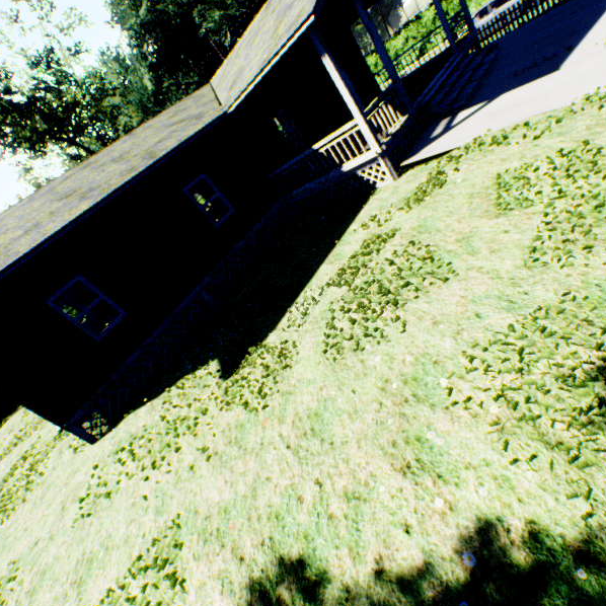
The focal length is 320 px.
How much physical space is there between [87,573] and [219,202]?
13.6m

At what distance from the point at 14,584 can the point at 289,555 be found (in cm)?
626

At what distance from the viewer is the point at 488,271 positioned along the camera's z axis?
427 cm

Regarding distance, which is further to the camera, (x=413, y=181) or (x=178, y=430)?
(x=413, y=181)

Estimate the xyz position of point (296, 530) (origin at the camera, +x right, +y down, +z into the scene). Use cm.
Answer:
(-6, 236, 343)

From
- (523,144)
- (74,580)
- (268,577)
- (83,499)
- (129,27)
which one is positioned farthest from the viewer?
(129,27)

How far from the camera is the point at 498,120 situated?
25.7ft

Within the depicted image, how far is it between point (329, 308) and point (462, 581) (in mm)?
3996

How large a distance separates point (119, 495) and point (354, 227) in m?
7.81

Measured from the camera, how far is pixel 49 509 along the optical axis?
754 cm

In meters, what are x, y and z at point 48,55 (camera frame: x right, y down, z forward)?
(-20.29, -19.82, 25.93)

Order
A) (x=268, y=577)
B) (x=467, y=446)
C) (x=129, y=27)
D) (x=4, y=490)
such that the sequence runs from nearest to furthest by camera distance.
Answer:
(x=467, y=446) < (x=268, y=577) < (x=4, y=490) < (x=129, y=27)

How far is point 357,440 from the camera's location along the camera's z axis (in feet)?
12.3

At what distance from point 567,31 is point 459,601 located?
14.4 m

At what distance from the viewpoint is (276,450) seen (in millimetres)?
4365

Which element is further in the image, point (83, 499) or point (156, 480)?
point (83, 499)

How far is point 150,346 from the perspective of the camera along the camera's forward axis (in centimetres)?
989

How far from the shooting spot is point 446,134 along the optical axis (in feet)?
29.6

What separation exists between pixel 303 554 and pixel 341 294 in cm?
406

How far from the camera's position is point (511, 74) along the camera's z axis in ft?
31.3

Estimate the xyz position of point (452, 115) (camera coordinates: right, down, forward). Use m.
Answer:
(4.68, -5.87, 9.87)

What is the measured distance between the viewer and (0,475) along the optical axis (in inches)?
492

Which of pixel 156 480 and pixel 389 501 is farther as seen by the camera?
pixel 156 480
